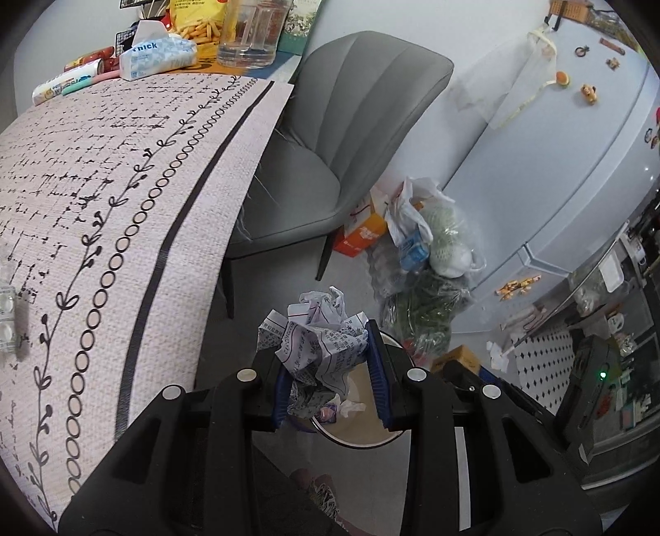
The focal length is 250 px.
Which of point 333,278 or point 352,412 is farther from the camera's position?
point 333,278

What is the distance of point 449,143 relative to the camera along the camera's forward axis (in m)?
0.886

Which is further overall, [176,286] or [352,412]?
[352,412]

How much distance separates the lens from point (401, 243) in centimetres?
94.5

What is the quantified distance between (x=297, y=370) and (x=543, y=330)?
5.889ft

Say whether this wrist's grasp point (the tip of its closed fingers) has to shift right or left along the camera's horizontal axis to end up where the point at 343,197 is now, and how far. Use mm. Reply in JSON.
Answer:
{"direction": "right", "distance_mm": 35}

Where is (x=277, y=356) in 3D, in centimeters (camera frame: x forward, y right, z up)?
(9.0, -2.0, -3.5)

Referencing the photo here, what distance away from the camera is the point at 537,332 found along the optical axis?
3.976 ft

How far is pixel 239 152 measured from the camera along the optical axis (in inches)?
7.64

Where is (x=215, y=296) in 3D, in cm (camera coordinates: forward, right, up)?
(85.8, -41.6, -11.7)

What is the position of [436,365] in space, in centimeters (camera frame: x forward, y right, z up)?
(24.2, 11.6, -11.0)

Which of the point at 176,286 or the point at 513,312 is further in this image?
the point at 513,312

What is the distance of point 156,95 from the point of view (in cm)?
22.5

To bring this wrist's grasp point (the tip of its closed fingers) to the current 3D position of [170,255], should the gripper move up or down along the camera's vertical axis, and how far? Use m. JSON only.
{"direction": "up", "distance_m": 0.040}

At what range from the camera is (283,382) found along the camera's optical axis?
0.258ft

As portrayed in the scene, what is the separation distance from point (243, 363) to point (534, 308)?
144.2 cm

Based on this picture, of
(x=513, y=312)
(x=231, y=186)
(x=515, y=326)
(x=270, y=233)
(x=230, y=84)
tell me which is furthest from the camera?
(x=515, y=326)

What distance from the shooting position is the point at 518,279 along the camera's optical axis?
0.688 meters

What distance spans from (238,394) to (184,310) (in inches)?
2.68

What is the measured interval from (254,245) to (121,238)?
0.427 m

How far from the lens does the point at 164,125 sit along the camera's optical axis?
0.187m

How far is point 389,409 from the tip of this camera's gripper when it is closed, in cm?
6.8

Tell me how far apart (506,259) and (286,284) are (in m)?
0.811

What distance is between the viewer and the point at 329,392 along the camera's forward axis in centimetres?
10.6

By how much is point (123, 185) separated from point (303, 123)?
2.403 ft

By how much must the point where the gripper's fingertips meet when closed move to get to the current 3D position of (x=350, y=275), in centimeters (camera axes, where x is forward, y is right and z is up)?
(97.8, 9.1, -1.5)

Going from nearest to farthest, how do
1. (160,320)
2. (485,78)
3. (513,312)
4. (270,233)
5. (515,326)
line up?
(160,320) → (270,233) → (485,78) → (513,312) → (515,326)
